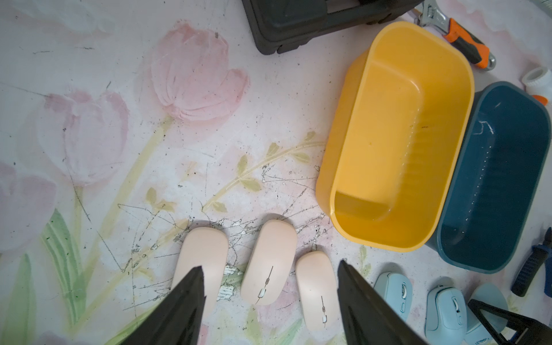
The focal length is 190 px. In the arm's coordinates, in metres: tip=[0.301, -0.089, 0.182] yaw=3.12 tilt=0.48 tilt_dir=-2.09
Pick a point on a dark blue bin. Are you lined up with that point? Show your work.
Dark blue bin: pixel (474, 240)
Where the gripper would land: (241, 202)
Gap right in the picture ≈ 0.388 m
Gap up in the picture ≈ -0.075 m
Picture right, in the arm's axes = (cos(yaw), sin(yaw)) = (cos(3.12), sin(3.12)) = (-1.000, 0.022)
Picture up, in the arm's axes = (-sin(yaw), cos(yaw)) = (-0.022, -1.000)
Move = gap right × picture right + gap up × picture up = 0.388 × (-1.000, 0.022) + (-0.075) × (-0.022, -1.000) = (-0.386, 0.084) m
Target = tip + move = (0.301, -0.089) + (-0.386, 0.084) = (-0.085, -0.005) m
Length of the move = √((-0.386)² + 0.084²) = 0.395 m
Lined up (within 0.02 m)? 0.395 ≥ 0.02, so no
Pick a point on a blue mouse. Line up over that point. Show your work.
Blue mouse: pixel (447, 314)
Where the gripper would land: (241, 202)
Gap right in the picture ≈ 0.340 m
Gap up in the picture ≈ -0.192 m
Picture right, in the arm's axes = (cos(yaw), sin(yaw)) = (cos(3.12), sin(3.12)) = (-1.000, 0.022)
Picture up, in the arm's axes = (-sin(yaw), cos(yaw)) = (-0.022, -1.000)
Move = gap right × picture right + gap up × picture up = 0.340 × (-1.000, 0.022) + (-0.192) × (-0.022, -1.000) = (-0.336, 0.199) m
Target = tip + move = (0.301, -0.089) + (-0.336, 0.199) = (-0.035, 0.110) m
Length of the move = √((-0.336)² + 0.199²) = 0.391 m
Lined up before the move (within 0.02 m)? 0.391 ≥ 0.02, so no
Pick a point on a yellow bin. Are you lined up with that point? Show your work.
Yellow bin: pixel (394, 144)
Where the gripper would land: (241, 202)
Gap right in the picture ≈ 0.233 m
Gap up in the picture ≈ 0.075 m
Picture right, in the arm's axes = (cos(yaw), sin(yaw)) = (cos(3.12), sin(3.12)) = (-1.000, 0.022)
Picture up, in the arm's axes = (-sin(yaw), cos(yaw)) = (-0.022, -1.000)
Move = gap right × picture right + gap up × picture up = 0.233 × (-1.000, 0.022) + 0.075 × (-0.022, -1.000) = (-0.235, -0.070) m
Target = tip + move = (0.301, -0.089) + (-0.235, -0.070) = (0.066, -0.159) m
Length of the move = √((-0.235)² + (-0.070)²) = 0.245 m
Lined up (within 0.02 m)? 0.245 ≥ 0.02, so no
